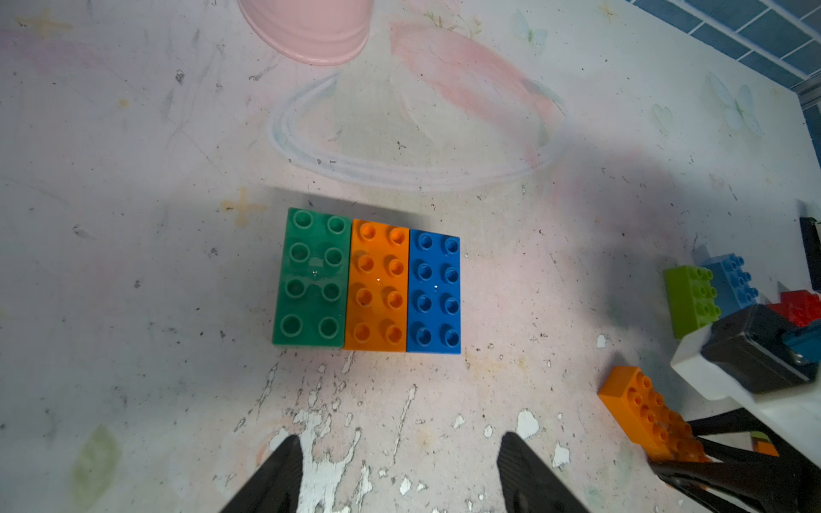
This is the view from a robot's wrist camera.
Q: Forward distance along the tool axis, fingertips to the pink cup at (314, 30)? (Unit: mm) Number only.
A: 171
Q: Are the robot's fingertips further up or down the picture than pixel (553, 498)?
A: up
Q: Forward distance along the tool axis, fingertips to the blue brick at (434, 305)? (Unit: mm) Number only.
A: 71
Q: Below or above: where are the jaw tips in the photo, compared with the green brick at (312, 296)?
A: below
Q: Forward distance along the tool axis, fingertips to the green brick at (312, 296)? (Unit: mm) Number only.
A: 57
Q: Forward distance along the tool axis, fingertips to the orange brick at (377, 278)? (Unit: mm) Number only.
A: 71
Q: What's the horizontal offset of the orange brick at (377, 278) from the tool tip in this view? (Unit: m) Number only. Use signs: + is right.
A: -0.012
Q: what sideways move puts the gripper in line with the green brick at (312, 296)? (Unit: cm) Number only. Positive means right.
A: -4.3
